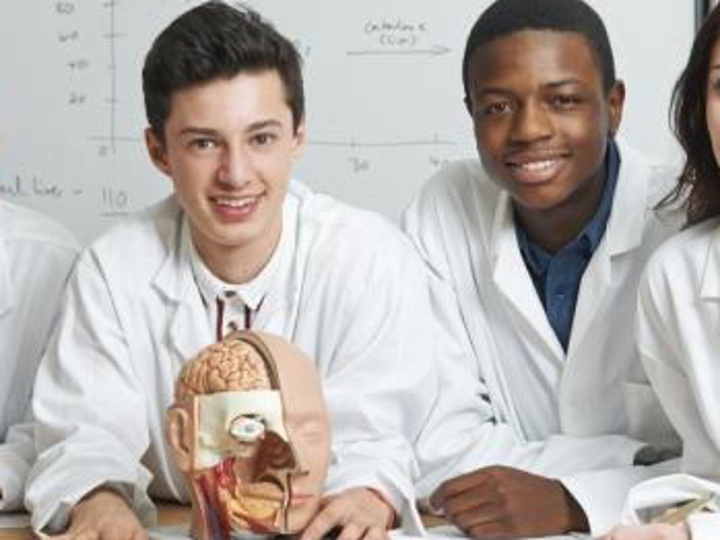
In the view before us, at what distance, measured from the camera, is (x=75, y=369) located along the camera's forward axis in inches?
86.3

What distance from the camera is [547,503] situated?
206 centimetres

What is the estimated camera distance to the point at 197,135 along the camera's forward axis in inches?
82.9

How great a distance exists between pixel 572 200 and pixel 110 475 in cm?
80

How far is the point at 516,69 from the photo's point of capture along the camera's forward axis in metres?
2.30

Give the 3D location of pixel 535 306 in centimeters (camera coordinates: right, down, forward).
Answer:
(25, 5, 234)

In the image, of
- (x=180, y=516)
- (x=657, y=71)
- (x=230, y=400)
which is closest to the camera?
(x=230, y=400)

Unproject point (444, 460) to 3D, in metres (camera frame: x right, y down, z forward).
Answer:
(0.11, 0.26, 2.23)

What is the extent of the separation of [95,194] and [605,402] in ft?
4.77

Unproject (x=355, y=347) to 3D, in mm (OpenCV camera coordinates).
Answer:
(-5, 102, 2179)

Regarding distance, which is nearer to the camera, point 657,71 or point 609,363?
point 609,363

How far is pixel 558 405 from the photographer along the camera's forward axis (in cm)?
234

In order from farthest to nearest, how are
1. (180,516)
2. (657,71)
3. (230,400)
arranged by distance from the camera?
1. (657,71)
2. (180,516)
3. (230,400)

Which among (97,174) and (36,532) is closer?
(36,532)

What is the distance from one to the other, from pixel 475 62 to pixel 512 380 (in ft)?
1.51

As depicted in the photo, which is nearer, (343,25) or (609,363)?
(609,363)

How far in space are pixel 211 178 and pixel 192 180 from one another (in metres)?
0.03

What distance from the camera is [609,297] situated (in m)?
2.31

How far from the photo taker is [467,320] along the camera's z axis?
2.40m

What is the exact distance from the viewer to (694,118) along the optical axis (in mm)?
2063

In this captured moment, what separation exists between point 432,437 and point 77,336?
0.50 meters

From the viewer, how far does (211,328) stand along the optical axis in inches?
87.7

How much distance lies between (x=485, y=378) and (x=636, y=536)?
70cm
